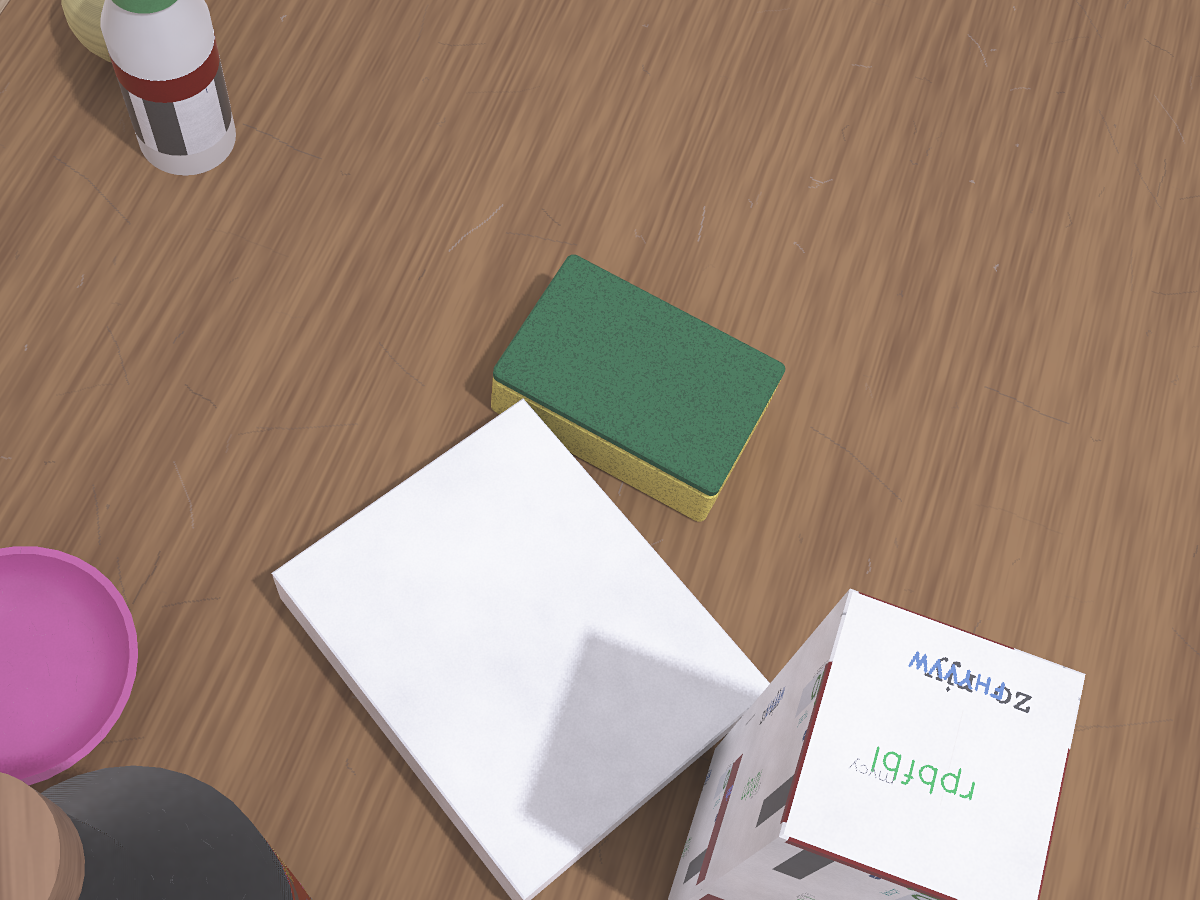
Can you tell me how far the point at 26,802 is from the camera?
22.9 centimetres

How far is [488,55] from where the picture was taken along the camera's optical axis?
67.1 cm

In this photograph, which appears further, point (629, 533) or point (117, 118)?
point (117, 118)

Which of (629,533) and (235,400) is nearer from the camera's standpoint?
(629,533)

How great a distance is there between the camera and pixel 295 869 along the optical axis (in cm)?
51.5

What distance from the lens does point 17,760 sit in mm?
513

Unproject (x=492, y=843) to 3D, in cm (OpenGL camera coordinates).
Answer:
(-3.8, -13.8, -49.4)

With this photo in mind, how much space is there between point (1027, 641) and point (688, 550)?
0.144 metres

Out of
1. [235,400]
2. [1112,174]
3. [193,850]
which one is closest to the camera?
[193,850]

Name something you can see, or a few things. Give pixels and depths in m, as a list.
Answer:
- sponge (637,385): 0.569 m

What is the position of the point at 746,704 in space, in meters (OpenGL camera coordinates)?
(0.054, -0.094, -0.524)

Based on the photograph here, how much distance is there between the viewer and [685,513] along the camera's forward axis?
58.3 cm

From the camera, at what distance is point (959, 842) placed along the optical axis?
1.118ft

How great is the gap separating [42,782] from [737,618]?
0.890ft

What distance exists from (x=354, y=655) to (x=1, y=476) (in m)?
0.170

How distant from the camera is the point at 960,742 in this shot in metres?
0.351

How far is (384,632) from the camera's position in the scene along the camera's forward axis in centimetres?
52.1

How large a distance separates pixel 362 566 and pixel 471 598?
0.140ft
